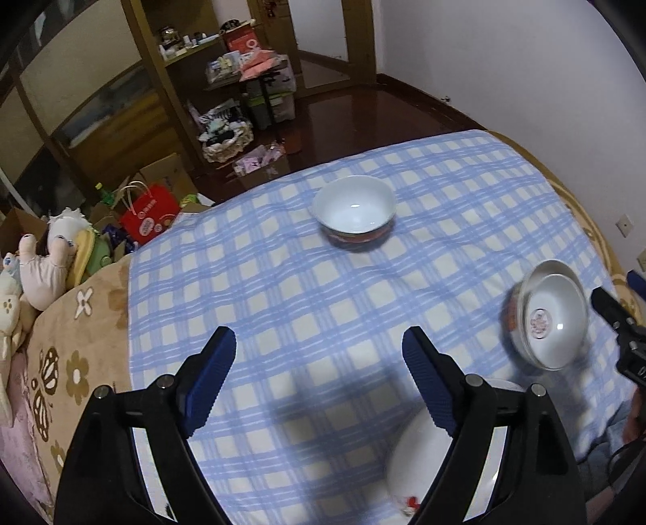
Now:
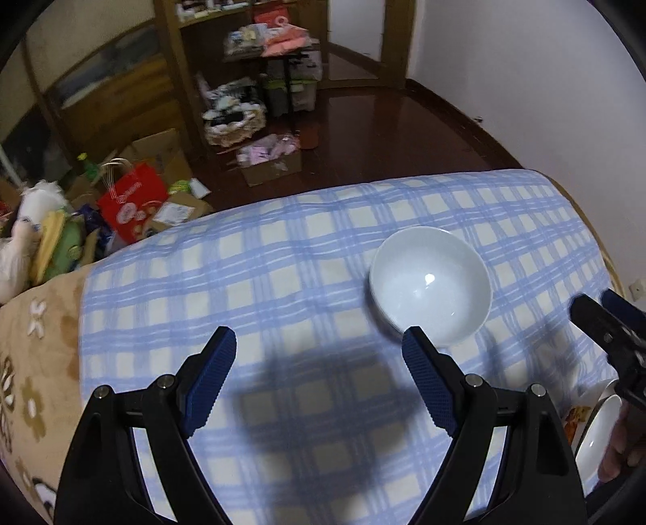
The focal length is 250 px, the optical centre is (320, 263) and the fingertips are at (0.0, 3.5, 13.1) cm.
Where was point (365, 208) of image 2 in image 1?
[319, 178]
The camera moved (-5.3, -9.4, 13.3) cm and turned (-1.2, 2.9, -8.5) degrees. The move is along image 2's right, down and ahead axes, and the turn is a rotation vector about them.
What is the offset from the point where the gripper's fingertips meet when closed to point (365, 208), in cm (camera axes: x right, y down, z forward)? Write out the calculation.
Same point in image 1: (319, 178)
Lens distortion: small
Without the rotation = (319, 178) rotated by (1.2, -2.9, 8.5) degrees = (319, 172)
Shift in x = 319 - 365 = -46 px
Pixels from centre = 319 - 320 = -1 px
Depth = (focal length × move right - pixels from centre × move ahead) / shift = (250 × (-5.3) - (-1) × 13.3) / (-46) = (-1325 - (-13.3)) / (-46) = -1311.7 / (-46) = 28.5 cm
Right of the camera ≈ 5.4 cm
Down from the camera ≈ -6.3 cm
Offset = (right, down, depth) - fingertips = (5.4, -6.3, 28.5) - (0.0, 3.5, 13.1) = (5.4, -9.8, 15.4) cm
Between the fingers? no
